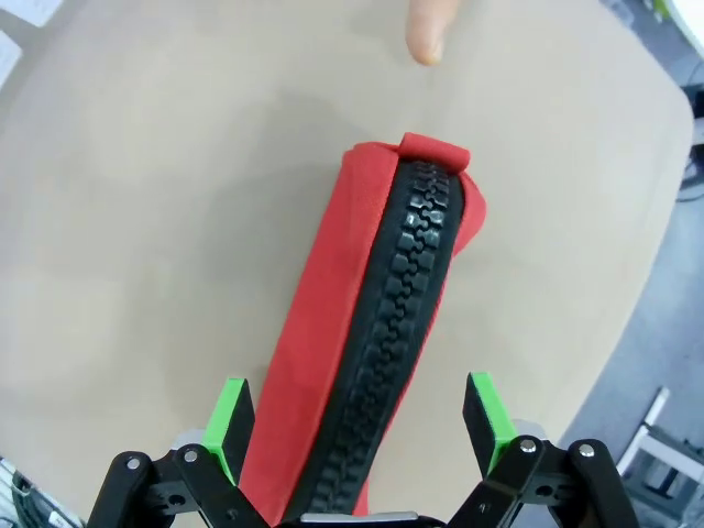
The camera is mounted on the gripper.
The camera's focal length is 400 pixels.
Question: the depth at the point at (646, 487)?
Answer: 138.8 cm

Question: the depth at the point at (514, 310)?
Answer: 24.9 cm

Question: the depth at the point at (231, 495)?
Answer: 8.0 cm

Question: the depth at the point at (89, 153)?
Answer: 20.6 cm

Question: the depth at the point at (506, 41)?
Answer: 23.3 cm

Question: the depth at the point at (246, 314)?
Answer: 22.7 cm

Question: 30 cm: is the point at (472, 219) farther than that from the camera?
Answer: no

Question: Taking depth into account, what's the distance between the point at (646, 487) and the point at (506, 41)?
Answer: 217.4 cm

